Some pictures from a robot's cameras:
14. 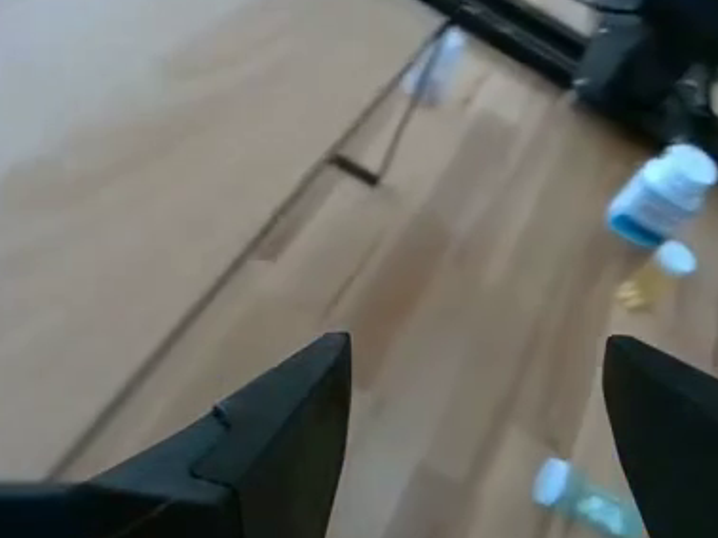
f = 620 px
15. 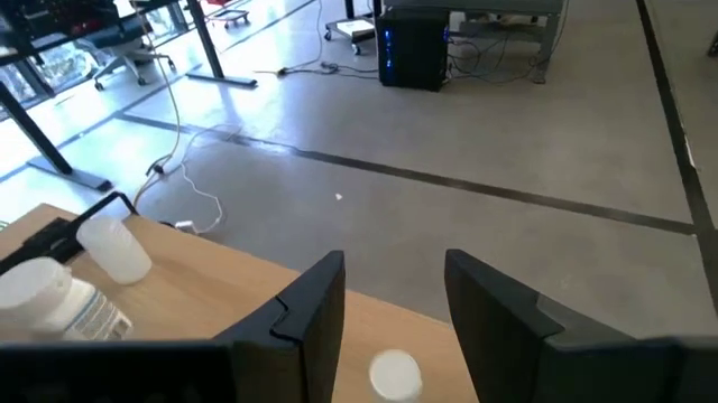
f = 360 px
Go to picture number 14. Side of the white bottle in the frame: right.
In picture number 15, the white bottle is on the left.
